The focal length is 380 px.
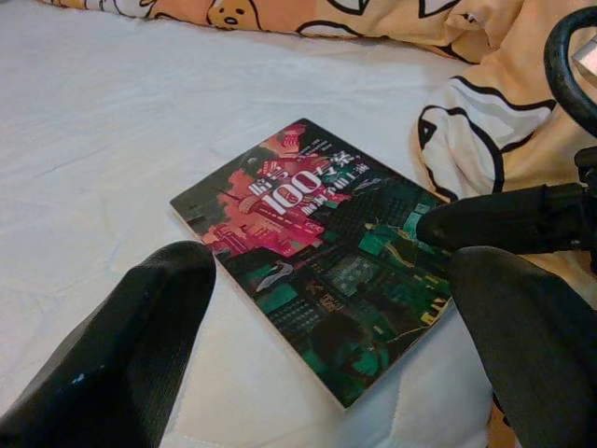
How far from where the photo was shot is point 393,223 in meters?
0.255

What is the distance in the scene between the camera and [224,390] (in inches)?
8.26

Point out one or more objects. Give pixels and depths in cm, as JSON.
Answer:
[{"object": "book", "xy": [316, 251], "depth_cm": 25.2}]

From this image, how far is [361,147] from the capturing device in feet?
1.024

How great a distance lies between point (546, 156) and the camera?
0.242 metres

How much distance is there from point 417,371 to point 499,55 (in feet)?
0.849

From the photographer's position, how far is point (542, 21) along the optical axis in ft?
0.936

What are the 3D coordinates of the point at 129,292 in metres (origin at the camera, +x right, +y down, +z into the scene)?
(-0.032, 0.013, 0.069)

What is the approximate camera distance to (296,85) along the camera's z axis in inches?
16.02

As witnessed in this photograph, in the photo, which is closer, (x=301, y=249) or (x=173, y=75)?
(x=301, y=249)

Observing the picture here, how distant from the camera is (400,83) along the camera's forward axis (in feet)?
1.215

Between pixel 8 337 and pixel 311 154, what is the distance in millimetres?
254

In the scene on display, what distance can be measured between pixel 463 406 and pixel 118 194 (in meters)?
0.310

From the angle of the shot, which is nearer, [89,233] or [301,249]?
[301,249]

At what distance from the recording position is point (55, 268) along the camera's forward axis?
28.5cm

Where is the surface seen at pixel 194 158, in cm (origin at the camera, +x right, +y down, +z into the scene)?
(-10.0, -5.9, 34.7)

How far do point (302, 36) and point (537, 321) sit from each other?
1.634 feet

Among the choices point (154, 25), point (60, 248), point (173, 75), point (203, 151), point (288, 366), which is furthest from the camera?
point (154, 25)
